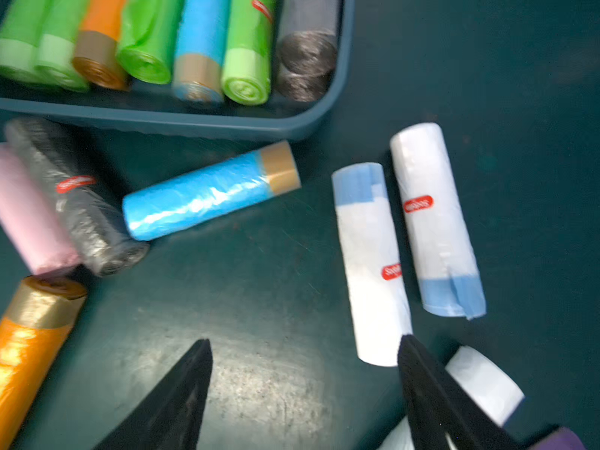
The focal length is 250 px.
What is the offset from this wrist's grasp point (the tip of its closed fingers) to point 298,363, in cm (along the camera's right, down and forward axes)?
(-0.4, 6.9, 13.8)

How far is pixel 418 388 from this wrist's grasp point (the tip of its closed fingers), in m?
0.038

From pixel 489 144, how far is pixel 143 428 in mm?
328

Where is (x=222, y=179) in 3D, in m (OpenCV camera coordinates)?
(-0.067, -0.037, 0.215)

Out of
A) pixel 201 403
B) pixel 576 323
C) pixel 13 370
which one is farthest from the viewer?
pixel 576 323

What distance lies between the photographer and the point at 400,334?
19.9 centimetres

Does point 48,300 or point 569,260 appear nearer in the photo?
point 48,300

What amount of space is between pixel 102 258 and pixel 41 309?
65 mm

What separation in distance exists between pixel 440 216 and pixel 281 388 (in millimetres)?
196

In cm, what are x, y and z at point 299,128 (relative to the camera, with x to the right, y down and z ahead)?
(0.0, -7.1, 19.7)

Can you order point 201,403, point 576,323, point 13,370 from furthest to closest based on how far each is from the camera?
1. point 576,323
2. point 13,370
3. point 201,403

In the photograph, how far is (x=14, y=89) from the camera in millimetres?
242

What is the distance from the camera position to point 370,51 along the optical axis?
273 millimetres

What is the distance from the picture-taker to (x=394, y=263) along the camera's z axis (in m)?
0.210

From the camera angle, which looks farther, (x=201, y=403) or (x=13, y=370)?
(x=13, y=370)

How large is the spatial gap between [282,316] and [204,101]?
0.209 m

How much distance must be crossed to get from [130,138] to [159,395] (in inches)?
10.57

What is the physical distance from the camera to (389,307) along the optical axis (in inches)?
7.94

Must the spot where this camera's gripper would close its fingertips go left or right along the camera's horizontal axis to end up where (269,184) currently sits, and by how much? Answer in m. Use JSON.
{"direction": "left", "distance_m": 0.029}

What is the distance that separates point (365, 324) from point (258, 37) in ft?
0.827

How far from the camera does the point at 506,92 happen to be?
26.7 centimetres

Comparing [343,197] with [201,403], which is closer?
[201,403]

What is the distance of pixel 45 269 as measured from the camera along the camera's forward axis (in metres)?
0.215

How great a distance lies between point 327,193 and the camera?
9.97 inches

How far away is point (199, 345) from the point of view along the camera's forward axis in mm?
96

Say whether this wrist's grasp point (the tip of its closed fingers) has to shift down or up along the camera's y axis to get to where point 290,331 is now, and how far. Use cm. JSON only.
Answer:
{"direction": "down", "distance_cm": 4.4}

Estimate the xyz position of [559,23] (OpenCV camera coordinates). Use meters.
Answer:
(0.284, -0.206, 0.277)
